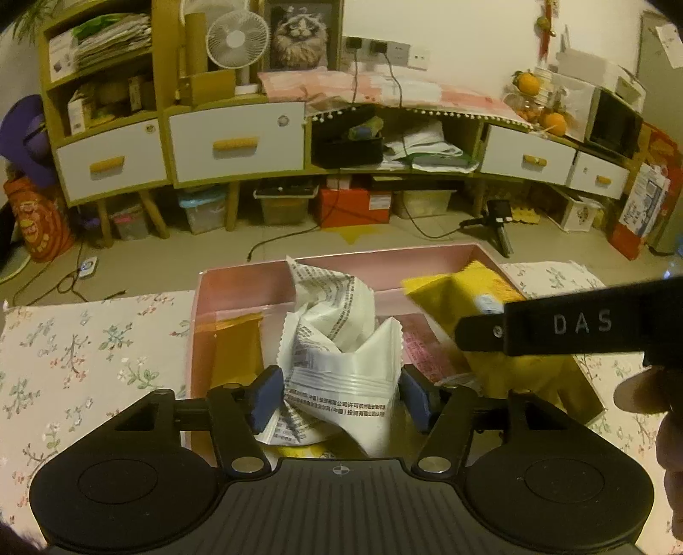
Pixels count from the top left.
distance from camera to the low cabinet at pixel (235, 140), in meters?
0.738 m
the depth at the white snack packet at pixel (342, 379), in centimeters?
12.8 cm
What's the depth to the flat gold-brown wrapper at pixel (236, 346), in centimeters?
20.8 cm
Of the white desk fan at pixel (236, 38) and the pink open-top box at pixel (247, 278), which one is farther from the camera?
the white desk fan
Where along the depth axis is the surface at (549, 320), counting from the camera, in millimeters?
84 mm
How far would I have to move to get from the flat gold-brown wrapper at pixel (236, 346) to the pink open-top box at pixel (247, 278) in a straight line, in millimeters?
61 mm
